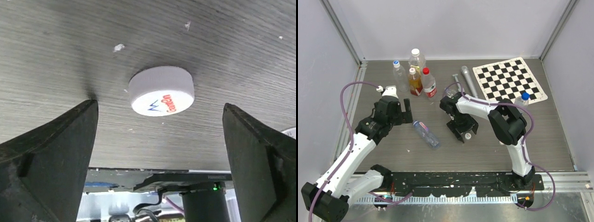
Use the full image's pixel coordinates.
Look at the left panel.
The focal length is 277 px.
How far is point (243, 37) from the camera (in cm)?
11.8
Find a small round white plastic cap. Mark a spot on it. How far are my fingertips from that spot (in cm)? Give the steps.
Where the fingertips would meet: pixel (158, 108), depth ≈ 14.9 cm
Small round white plastic cap: pixel (161, 90), depth ≈ 12.4 cm
Forward = object depth - fingertip depth = 12.4 - 14.9 = -2.5 cm
Right of the fingertips ≈ 0.2 cm
Down from the fingertips ≈ -1.1 cm
Straight-line distance = √(forward² + right² + down²) = √((-2.5)² + 0.2² + (-1.1)²) = 2.7 cm
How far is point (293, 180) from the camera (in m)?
0.067
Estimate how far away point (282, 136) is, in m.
0.095
